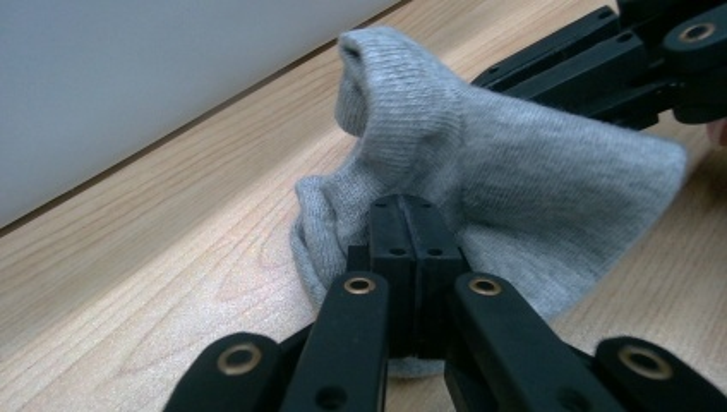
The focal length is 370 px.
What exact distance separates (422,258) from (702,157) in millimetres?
142

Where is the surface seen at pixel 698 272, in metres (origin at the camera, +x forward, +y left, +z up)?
(0.116, -0.105, -0.020)

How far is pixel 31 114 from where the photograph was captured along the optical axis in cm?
10.9

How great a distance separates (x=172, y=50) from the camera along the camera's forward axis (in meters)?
0.127

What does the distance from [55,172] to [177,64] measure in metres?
0.055

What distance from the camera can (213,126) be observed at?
0.508 feet

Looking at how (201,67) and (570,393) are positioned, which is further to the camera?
(201,67)

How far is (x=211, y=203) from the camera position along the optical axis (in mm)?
133

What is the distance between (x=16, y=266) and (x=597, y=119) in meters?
0.176

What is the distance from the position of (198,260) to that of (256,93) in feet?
0.268

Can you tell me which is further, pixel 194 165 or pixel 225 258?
pixel 194 165

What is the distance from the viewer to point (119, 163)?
144 mm

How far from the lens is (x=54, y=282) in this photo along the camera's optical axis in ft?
0.384

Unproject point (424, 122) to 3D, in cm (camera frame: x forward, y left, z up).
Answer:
(8.3, -1.3, 1.9)

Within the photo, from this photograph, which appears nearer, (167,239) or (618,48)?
(618,48)

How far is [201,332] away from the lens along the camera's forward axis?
0.354ft

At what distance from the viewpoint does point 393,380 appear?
0.307 feet

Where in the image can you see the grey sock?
(479, 172)
